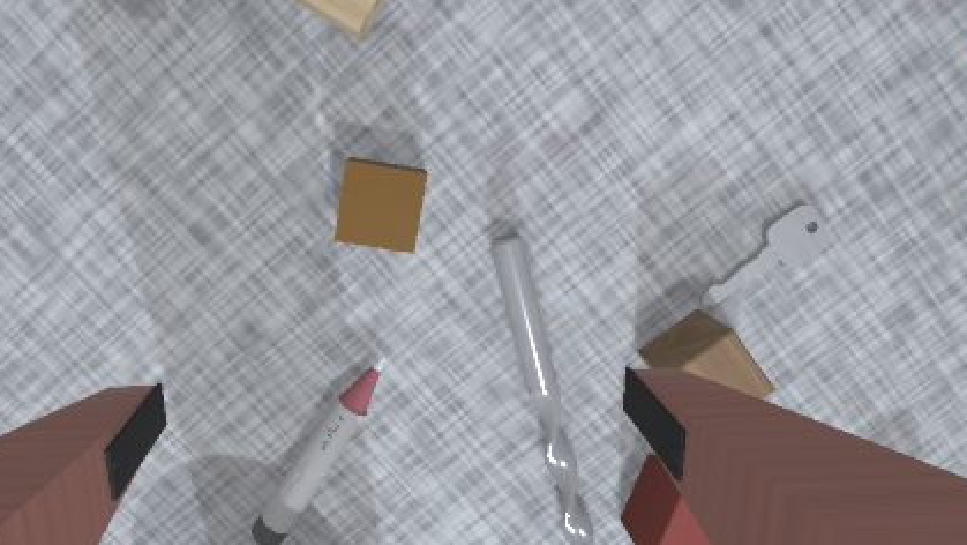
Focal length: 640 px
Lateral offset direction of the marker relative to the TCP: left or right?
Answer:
left
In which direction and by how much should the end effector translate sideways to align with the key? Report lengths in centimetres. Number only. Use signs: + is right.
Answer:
14.0
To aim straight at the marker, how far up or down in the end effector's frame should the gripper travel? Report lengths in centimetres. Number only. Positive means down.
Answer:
8.3
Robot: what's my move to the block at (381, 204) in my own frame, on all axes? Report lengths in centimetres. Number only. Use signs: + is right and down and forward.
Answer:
-0.3, -1.3, 11.0
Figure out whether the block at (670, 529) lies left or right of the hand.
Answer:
right
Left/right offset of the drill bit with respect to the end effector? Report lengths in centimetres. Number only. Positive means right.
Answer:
5.4
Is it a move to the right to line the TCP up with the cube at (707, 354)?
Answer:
yep
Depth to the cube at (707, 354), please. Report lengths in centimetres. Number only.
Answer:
21.3
